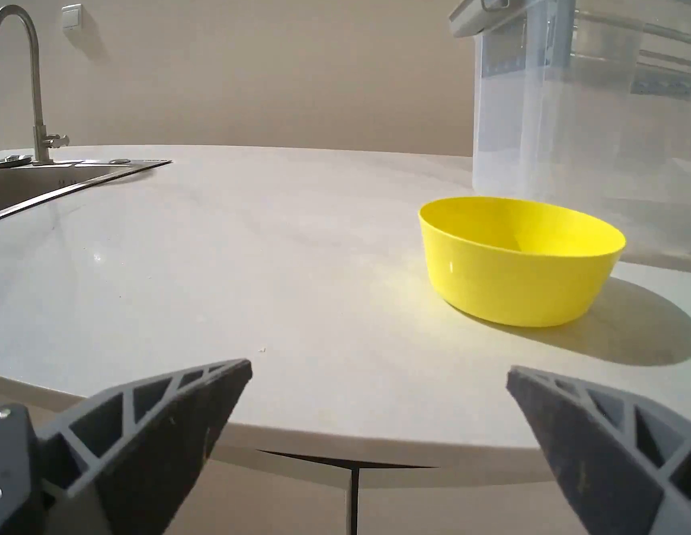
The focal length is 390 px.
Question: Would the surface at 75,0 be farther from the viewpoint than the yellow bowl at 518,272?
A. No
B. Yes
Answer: B. Yes

